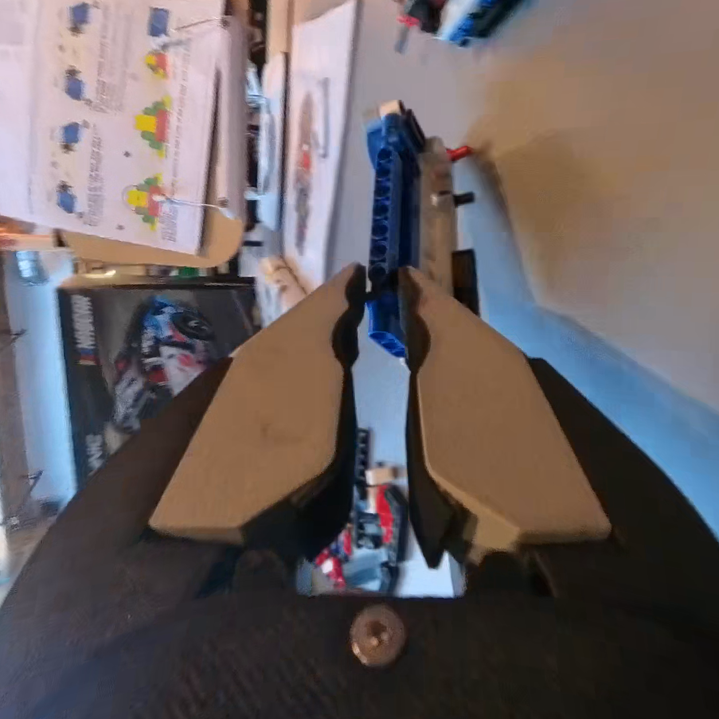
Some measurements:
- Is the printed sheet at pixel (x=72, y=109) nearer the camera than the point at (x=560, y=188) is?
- No
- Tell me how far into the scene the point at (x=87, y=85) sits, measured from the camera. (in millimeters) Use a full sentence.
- The z-distance from the camera to the point at (x=87, y=85) is 531 mm.
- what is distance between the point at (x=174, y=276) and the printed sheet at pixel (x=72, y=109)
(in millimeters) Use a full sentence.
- Going straight from the point at (x=174, y=276) to the printed sheet at pixel (x=72, y=109) covers 227 mm.
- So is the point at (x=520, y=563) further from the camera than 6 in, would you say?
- No
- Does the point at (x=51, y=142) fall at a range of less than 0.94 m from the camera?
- Yes
